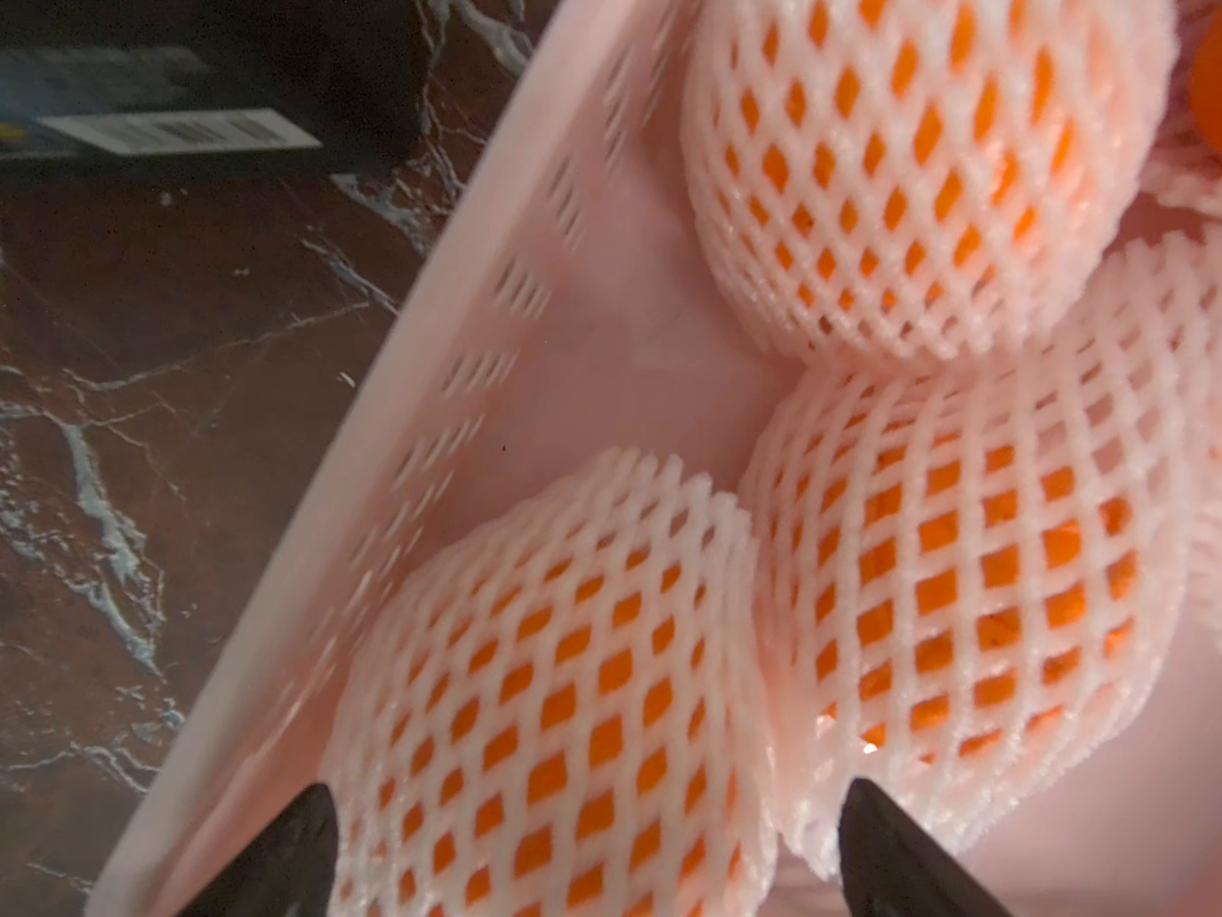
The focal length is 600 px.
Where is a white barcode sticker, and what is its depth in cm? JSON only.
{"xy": [176, 130], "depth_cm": 10.7}
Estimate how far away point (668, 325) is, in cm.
14.8
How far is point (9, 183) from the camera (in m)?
0.136
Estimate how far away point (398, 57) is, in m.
0.125
